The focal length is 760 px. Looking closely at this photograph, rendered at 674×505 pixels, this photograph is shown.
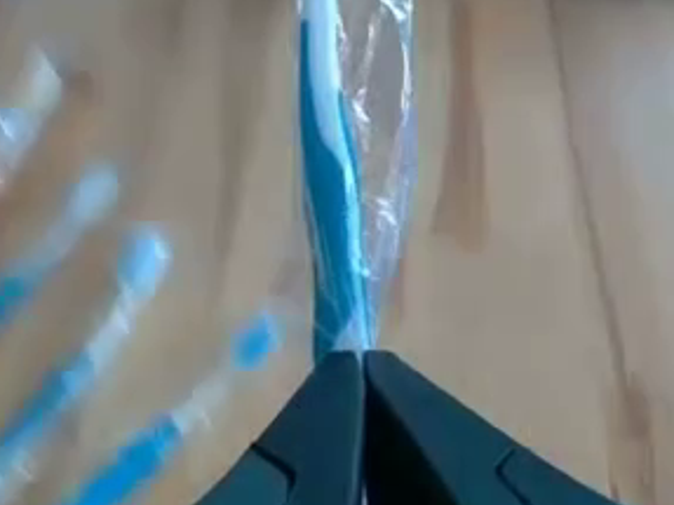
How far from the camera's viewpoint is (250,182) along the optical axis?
1.295 feet

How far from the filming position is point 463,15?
1.676ft

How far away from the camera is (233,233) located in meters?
0.372

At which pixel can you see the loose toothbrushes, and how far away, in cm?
(50,402), 30.3 cm

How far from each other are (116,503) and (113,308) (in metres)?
0.088

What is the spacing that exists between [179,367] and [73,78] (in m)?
0.195

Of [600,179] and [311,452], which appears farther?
[600,179]

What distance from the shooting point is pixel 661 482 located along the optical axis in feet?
1.062

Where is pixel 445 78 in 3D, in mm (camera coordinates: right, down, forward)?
(65, -105, 468)

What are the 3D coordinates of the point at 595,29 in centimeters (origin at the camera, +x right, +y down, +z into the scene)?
(17.3, -15.0, 52.1)

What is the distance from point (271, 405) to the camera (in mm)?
319

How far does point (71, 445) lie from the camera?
11.61 inches

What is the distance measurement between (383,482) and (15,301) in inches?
11.09

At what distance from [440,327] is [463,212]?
0.075 metres

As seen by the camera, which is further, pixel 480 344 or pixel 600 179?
pixel 600 179

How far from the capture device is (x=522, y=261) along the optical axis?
38.8cm

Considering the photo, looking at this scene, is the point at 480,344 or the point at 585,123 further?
the point at 585,123

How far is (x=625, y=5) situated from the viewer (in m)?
0.544
